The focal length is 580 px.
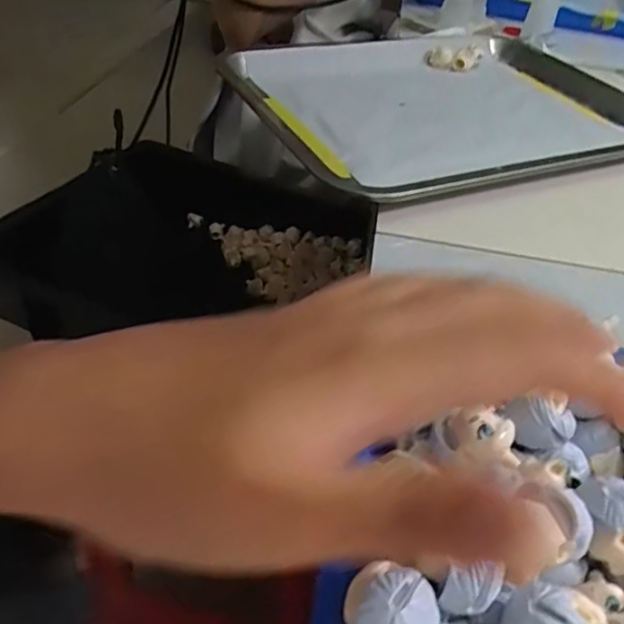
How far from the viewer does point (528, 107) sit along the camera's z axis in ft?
1.742

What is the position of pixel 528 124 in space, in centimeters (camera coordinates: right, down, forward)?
(19.0, -16.5, 51.3)

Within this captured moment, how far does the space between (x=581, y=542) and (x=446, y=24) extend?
625mm

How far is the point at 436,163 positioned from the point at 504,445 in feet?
0.964

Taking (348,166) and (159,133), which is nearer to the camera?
(348,166)

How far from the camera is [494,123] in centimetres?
50.1

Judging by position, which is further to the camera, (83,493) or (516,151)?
(516,151)

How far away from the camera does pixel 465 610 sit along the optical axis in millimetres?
155

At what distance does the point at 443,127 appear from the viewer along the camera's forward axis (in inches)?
18.97

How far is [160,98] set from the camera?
798mm

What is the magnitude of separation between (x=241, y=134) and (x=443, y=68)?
0.300 m

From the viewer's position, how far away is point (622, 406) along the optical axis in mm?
142

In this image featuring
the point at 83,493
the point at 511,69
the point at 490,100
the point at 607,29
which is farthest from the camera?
the point at 607,29

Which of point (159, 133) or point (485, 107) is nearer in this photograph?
point (485, 107)

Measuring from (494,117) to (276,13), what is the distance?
27.8cm

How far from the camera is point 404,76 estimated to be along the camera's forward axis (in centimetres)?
56.7

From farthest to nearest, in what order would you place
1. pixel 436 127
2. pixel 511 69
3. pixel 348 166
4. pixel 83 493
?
pixel 511 69, pixel 436 127, pixel 348 166, pixel 83 493

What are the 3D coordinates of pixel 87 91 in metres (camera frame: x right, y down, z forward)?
(-0.916, -0.903, 2.417)

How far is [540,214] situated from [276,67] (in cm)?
27.1

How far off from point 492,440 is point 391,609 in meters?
0.067

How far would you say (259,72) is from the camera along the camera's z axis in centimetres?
52.8

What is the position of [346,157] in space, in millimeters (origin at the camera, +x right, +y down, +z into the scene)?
(24, -109, 412)

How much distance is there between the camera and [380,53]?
0.567 metres
